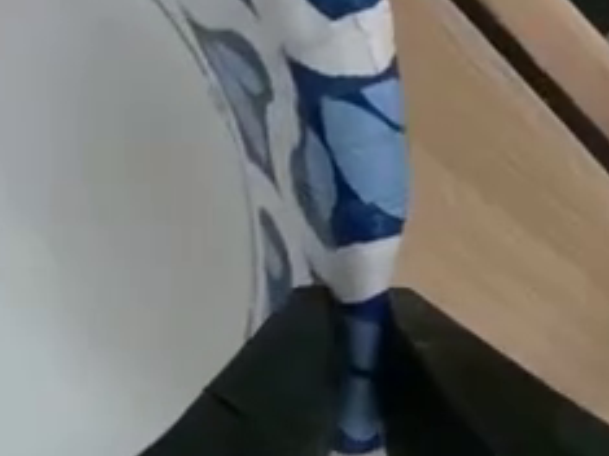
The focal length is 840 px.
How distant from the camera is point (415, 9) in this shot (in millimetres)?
260

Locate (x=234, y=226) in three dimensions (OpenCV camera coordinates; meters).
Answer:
(-0.012, 0.000, 0.141)

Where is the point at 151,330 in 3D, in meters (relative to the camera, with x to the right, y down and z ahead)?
(-0.028, 0.018, 0.153)

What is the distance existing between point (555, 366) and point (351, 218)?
21.0 centimetres

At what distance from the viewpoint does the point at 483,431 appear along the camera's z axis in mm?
69

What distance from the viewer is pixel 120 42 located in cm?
13.6

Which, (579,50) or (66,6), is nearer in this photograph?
(66,6)

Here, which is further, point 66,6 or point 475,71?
point 475,71

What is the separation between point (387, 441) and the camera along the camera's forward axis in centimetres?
10.0

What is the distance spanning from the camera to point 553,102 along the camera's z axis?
26.5cm

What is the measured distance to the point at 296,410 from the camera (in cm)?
7.4

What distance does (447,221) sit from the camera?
27.9 centimetres

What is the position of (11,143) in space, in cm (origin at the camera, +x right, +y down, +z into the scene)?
(-5.3, -1.5, 15.1)

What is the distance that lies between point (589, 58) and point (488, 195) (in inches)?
2.08

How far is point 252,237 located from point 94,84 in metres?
0.037

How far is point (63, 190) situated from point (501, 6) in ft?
0.532

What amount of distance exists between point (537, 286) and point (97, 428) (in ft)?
0.555

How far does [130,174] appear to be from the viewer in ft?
0.479

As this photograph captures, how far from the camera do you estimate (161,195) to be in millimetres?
145
